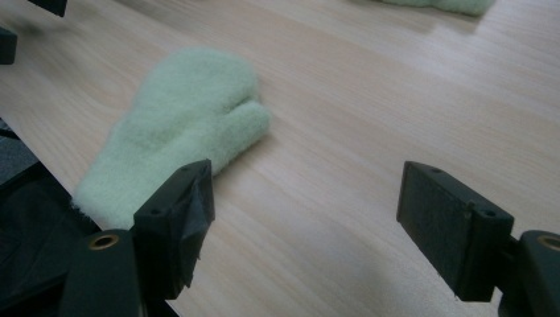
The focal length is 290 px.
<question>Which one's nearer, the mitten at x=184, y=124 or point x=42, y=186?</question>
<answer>mitten at x=184, y=124</answer>
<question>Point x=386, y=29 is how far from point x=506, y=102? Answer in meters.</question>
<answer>0.091</answer>
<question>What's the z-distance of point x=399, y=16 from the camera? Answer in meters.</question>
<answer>0.211</answer>
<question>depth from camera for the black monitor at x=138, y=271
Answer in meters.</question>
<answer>Not found</answer>
